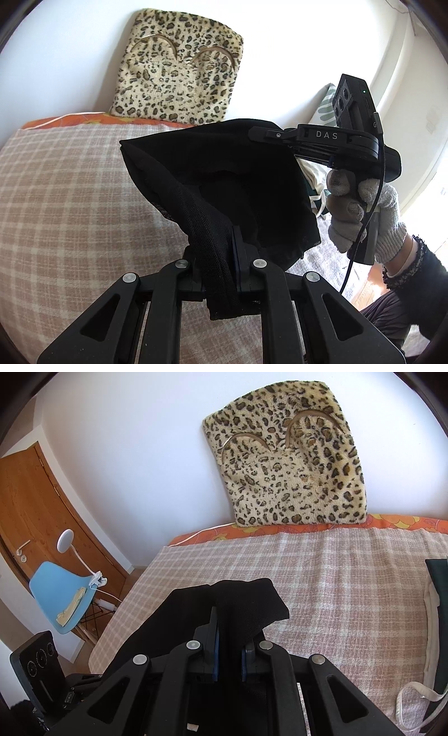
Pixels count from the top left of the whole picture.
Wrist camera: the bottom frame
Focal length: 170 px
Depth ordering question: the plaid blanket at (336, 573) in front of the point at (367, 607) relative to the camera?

nope

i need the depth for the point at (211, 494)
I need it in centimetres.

roughly 59 cm

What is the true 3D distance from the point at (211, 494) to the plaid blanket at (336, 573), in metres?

roughly 0.50 m

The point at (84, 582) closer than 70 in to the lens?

yep

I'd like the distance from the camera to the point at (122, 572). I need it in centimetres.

roughly 157 cm

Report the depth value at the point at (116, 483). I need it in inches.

roughly 30 in

